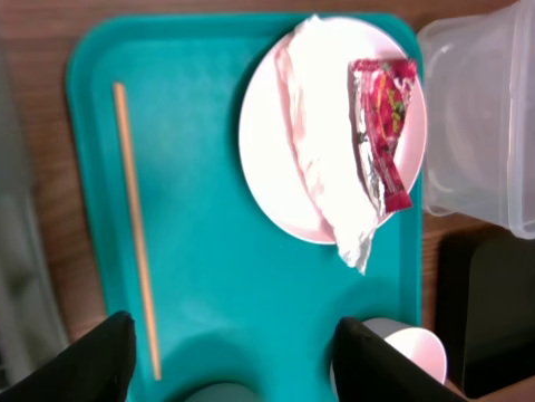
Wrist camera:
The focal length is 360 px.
Input: Select the object farther from the gripper's fingertips: the red wrapper located at [386, 133] or the white plate located at [268, 133].
Output: red wrapper
Input: From the gripper's fingertips, is the crumpled napkin located at [326, 145] farther than 40 cm away in a straight line?
Output: No.
